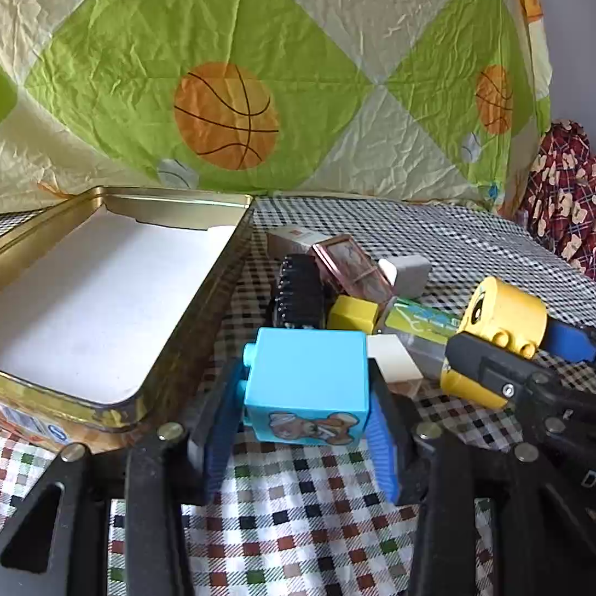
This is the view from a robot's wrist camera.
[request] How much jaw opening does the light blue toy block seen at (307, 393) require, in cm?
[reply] 3.8 cm or so.
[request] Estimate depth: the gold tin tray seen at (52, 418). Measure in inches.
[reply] About 3.7 in.
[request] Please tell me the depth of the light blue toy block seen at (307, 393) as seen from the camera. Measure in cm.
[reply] Roughly 9.7 cm from the viewpoint.
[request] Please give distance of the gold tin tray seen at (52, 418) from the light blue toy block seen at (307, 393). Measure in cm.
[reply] The distance is about 9.9 cm.
